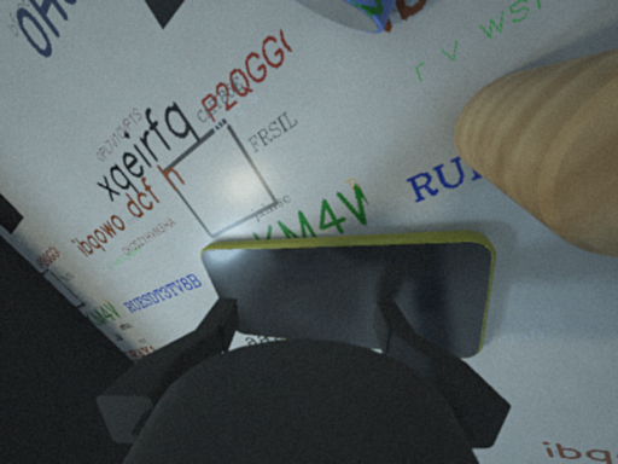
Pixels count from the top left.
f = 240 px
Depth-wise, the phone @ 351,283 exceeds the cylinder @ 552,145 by 87 mm.
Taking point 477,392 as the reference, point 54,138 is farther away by 76 mm.
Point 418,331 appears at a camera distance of 125 mm.
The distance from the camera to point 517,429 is 149 mm.
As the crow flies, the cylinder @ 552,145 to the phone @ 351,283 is 97 mm.
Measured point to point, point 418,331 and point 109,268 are 235 mm apart.
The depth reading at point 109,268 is 197 mm.
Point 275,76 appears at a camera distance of 96 mm.
